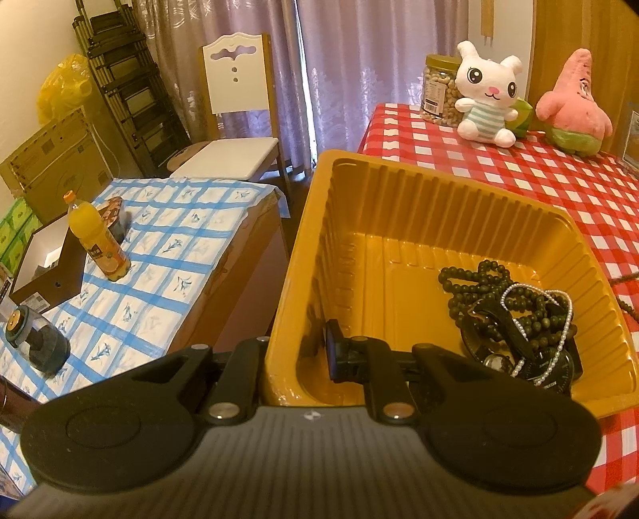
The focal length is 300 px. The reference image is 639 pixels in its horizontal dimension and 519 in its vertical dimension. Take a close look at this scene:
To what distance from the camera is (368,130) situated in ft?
1.71

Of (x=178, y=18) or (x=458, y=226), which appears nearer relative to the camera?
(x=458, y=226)

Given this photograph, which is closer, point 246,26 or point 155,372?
point 155,372

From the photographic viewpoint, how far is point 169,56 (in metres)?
1.45

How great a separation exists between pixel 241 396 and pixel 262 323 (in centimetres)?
100.2

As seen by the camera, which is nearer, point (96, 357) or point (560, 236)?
point (560, 236)

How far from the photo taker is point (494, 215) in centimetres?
23.7

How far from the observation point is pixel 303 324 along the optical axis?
0.385ft

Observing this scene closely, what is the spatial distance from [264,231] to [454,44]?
4.075 feet

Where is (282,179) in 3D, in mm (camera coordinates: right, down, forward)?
(-153, -384, 1535)

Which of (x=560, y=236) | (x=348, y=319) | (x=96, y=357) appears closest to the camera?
(x=348, y=319)

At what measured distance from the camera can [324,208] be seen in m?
0.17

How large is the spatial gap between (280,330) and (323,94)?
1.58 meters

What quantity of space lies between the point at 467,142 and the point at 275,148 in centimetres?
102.4

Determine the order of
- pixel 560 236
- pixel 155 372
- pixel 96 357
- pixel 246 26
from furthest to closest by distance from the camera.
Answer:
pixel 246 26
pixel 96 357
pixel 560 236
pixel 155 372

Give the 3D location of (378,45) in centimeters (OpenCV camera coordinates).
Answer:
(32.8, -101.3, 117.1)

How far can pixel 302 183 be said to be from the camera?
1746 mm

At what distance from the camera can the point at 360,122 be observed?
148.1 cm

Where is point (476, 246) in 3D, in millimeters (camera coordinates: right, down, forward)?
(159, -6, 256)

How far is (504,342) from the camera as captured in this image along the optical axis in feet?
0.57

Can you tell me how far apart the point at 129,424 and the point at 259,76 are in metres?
1.41

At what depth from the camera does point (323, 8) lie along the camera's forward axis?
1.09 metres

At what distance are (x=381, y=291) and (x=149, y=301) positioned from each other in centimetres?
60.8
